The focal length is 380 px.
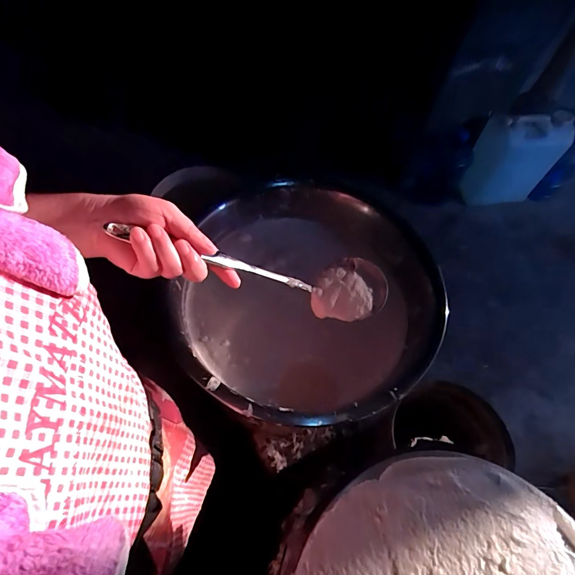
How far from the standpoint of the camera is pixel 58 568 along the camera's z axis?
17.3 cm

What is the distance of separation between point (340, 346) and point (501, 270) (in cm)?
132.1

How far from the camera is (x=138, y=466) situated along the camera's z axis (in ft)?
1.074

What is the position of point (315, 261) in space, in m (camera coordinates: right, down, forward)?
(0.073, -0.070, 1.007)

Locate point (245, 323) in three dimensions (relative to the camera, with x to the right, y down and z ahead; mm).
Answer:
(-90, 77, 812)

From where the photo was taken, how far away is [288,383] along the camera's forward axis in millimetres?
770

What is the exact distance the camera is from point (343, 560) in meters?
0.427

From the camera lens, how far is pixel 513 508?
0.473 meters

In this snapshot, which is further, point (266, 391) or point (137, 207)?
point (266, 391)

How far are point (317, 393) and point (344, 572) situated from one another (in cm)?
35.0

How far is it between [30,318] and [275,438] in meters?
0.814

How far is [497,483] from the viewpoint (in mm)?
489

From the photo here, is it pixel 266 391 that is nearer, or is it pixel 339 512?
pixel 339 512

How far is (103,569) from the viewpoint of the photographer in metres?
0.193

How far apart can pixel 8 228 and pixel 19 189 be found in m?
0.094

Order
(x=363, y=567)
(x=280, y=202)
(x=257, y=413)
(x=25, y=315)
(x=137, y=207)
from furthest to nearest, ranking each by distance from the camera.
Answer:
(x=280, y=202)
(x=257, y=413)
(x=363, y=567)
(x=137, y=207)
(x=25, y=315)

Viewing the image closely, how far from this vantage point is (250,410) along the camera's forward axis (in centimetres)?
62.6

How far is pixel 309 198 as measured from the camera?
94.0 centimetres

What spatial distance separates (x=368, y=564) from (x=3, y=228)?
47.5cm

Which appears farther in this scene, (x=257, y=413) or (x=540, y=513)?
(x=257, y=413)

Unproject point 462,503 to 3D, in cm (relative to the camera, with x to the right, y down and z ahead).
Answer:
(21.7, 26.9, 47.1)

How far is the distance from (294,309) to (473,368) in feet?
3.550

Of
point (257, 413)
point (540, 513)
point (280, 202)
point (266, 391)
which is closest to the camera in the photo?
point (540, 513)
